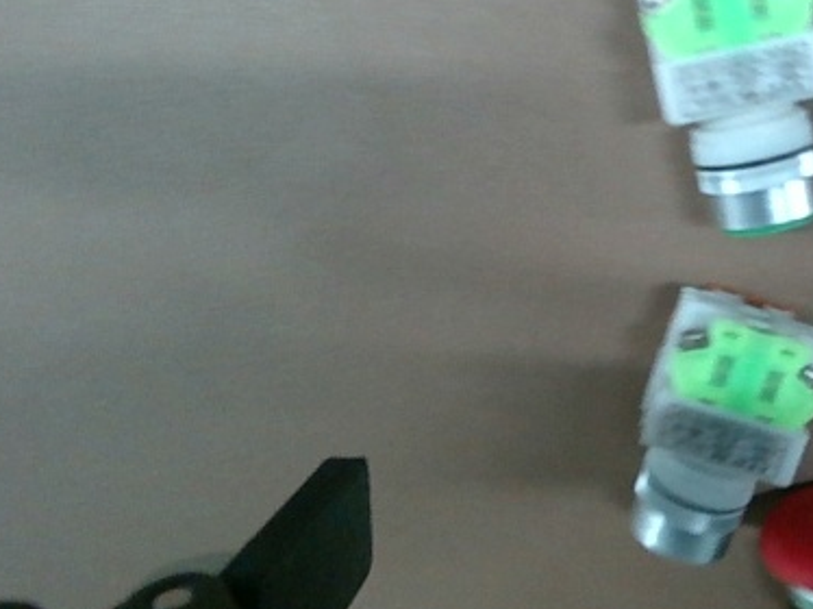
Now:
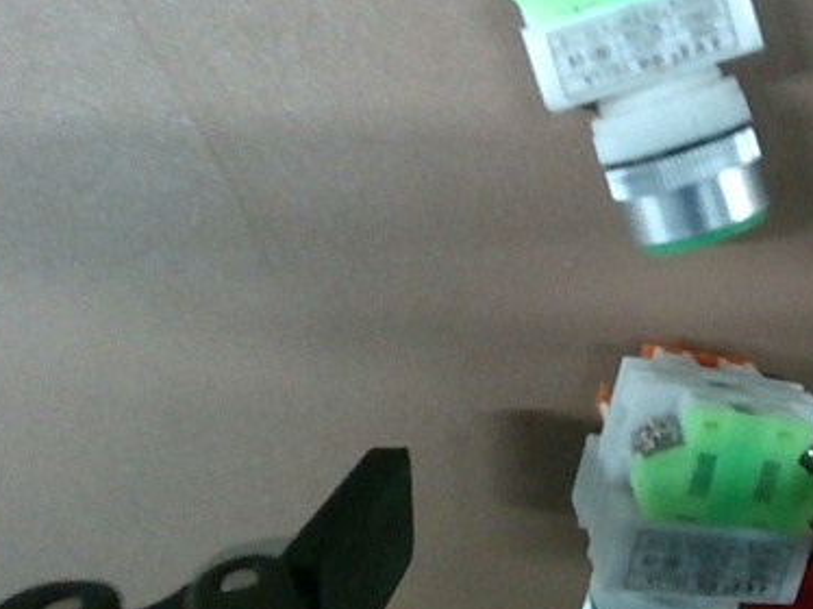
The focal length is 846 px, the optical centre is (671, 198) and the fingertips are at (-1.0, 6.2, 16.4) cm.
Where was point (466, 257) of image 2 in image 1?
[574, 221]
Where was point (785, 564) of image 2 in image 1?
[783, 453]
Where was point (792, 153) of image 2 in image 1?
out of view
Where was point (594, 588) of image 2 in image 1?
[648, 462]
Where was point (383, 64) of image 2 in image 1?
[523, 65]
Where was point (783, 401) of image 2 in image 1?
[798, 333]
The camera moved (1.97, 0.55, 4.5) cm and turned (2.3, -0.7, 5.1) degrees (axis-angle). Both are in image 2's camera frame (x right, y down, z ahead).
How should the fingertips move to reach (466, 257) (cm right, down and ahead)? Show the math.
Match in image 1: (574, 221)
Lens distortion: small
Without the rotation = (574, 221) rotated by (-2.3, 0.7, -5.1) degrees = (588, 263)
Parallax in x = 588 − 466 = 122 px
Pixels from centre = 588 − 671 = -83 px
Depth = (focal length × move right − pixels from centre × move ahead) / parallax = (846 × 1.97 − (-83) × 4.5) / 122 = (1666.62 − (-373.5)) / 122 = 2040.12 / 122 = 16.7 cm
Right of the camera = (x − centre x) × depth / focal length = (466 − 671) × 16.7 / 846 = -4.0 cm
Down from the camera = (y − centre y) × depth / focal length = (257 − 198) × 16.7 / 846 = 1.2 cm
Offset = (right, down, depth) − fingertips = (-4.0, 1.2, 16.7) − (-1.0, 6.2, 16.4) = (-3.0, -5.0, 0.3) cm
Between the fingers? no
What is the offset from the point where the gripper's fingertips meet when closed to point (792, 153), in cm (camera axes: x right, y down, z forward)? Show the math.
Match in image 1: out of view, so can't triangulate
Depth ≈ 16.2 cm
Right of the camera = (x − centre x) × depth / focal length = (792 − 671) × 16.2 / 846 = 2.3 cm
Down from the camera = (y − centre y) × depth / focal length = (153 − 198) × 16.2 / 846 = -0.9 cm
Offset = (right, down, depth) − fingertips = (2.3, -0.9, 16.2) − (-1.0, 6.2, 16.4) = (3.3, -7.1, -0.2) cm
Between the fingers? no
